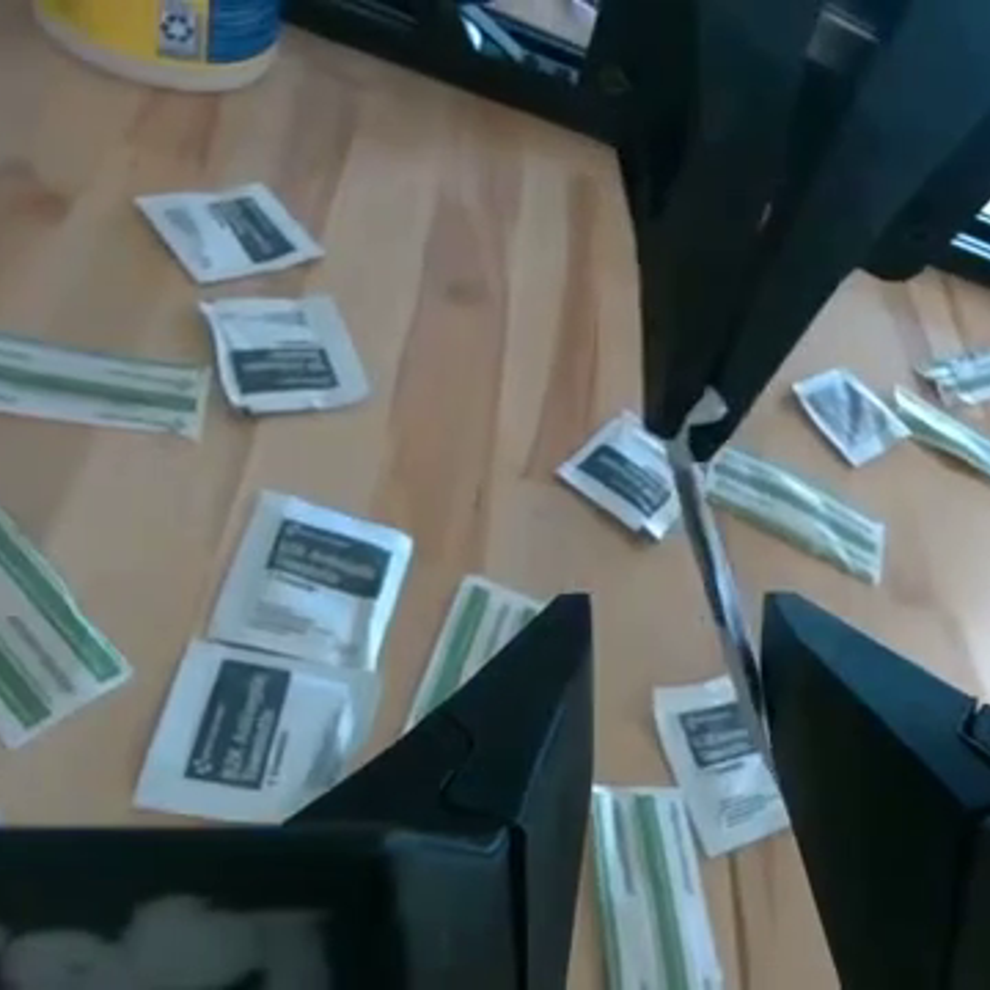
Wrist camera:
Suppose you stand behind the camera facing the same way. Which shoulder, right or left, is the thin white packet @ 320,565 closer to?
Left
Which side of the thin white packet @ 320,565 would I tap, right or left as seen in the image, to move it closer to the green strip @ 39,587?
Right
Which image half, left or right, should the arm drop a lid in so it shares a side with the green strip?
Left
